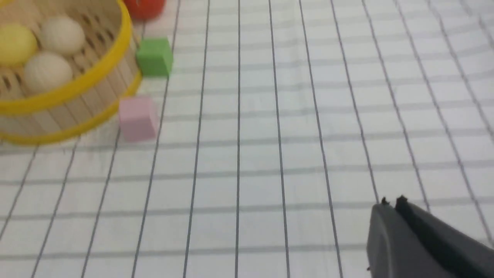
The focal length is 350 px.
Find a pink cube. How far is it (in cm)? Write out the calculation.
Location: (138, 118)
Endpoints: (133, 97), (142, 140)
Size in the image = √((142 − 133)² + (140 − 97)²) = 44 px
Actual size ≈ 5.1 cm
Distance from the camera = focal length × actual size / size in the image = 350 × 5.1 / 44 = 40.6 cm
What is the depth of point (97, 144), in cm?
41.5
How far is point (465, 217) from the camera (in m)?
0.338
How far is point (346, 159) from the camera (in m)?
0.383
